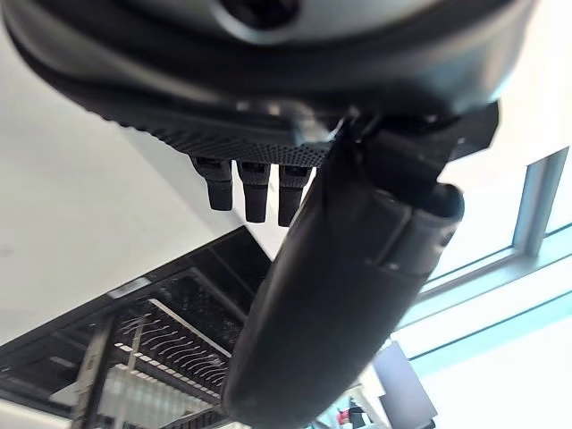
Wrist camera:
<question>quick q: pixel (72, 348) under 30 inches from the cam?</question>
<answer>Yes.</answer>
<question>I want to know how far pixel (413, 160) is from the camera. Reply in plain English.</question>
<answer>The depth is 2 inches.</answer>
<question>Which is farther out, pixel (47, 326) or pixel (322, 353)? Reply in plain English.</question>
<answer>Pixel (47, 326), by depth.</answer>
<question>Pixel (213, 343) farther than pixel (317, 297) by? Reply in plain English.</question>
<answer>Around 20 inches, I think.</answer>
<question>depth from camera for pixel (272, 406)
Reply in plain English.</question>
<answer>3 inches.</answer>
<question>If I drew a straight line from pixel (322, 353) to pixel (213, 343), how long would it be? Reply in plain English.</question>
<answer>~22 inches</answer>
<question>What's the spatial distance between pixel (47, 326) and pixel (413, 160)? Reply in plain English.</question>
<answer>About 25 inches.</answer>
